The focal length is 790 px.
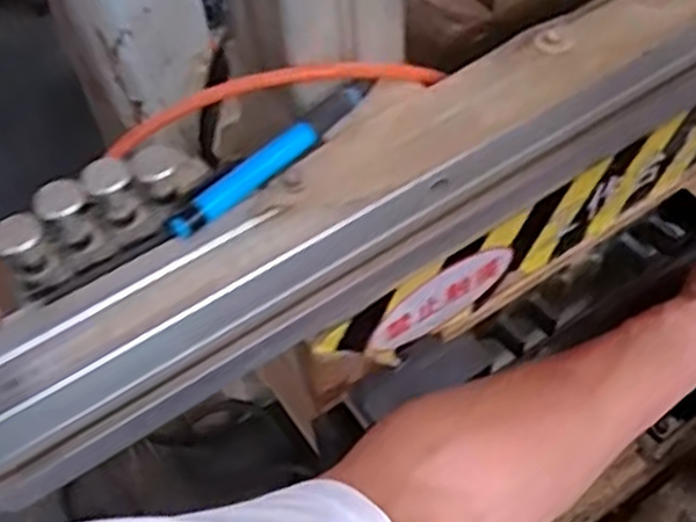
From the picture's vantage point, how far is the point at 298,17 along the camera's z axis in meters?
0.349

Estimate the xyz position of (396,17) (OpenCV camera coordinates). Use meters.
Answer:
(0.023, -0.114, 0.376)

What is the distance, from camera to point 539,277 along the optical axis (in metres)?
0.532

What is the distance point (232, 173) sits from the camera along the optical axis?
35.2 centimetres

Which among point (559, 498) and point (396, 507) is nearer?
point (396, 507)

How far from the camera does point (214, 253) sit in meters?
0.345

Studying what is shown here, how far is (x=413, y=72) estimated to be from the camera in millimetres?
391

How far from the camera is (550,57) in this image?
0.404 metres

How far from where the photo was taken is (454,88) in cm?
39.2

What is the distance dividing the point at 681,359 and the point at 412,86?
0.247m

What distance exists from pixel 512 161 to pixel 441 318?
114 mm

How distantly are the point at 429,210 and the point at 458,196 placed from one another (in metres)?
0.020

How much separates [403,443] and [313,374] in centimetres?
8.9

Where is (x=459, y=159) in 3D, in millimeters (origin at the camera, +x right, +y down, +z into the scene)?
(54, -49, 386)

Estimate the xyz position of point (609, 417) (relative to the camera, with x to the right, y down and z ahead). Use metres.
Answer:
(0.146, 0.087, 0.443)

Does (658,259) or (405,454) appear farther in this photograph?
(658,259)

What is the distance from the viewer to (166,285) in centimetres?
34.0

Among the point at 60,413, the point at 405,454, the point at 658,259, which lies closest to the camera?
the point at 60,413

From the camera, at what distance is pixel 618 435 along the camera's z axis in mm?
455

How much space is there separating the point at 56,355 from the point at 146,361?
3.8cm

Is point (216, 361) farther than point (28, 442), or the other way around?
point (216, 361)

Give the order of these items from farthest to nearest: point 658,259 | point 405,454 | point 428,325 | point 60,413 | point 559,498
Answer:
point 658,259
point 428,325
point 559,498
point 405,454
point 60,413

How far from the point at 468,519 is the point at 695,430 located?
829mm
